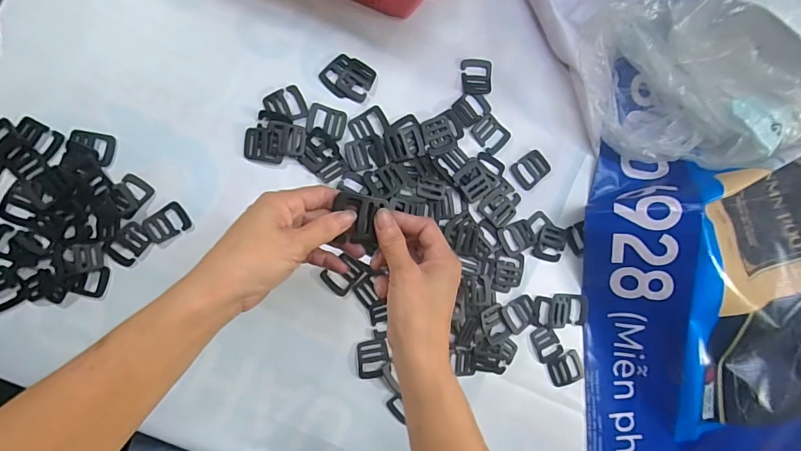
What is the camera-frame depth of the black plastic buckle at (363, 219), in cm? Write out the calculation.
Edge pixels: (332, 206), (387, 206)
True span across the view ≈ 4.4 cm
Apparent span = 387 − 332 = 55 px
Focal length ≈ 420 px
Distance = focal length × true span ÷ apparent span = 420 × 4.4 ÷ 55 = 33.6 cm
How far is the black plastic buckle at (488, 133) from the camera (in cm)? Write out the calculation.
Edge pixels: (478, 121), (502, 147)
True span across the view ≈ 4.4 cm
Apparent span = √((502 − 478)² + (147 − 121)²) = 35 px
Distance = focal length × true span ÷ apparent span = 420 × 4.4 ÷ 35 = 52.8 cm
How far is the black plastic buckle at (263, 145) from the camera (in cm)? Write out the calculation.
Edge pixels: (244, 155), (283, 155)
True span across the view ≈ 4.4 cm
Apparent span = 283 − 244 = 39 px
Distance = focal length × true span ÷ apparent span = 420 × 4.4 ÷ 39 = 47.4 cm
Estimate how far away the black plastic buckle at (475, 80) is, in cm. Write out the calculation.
Edge pixels: (475, 58), (475, 95)
True span across the view ≈ 4.5 cm
Apparent span = 95 − 58 = 37 px
Distance = focal length × true span ÷ apparent span = 420 × 4.5 ÷ 37 = 51.1 cm
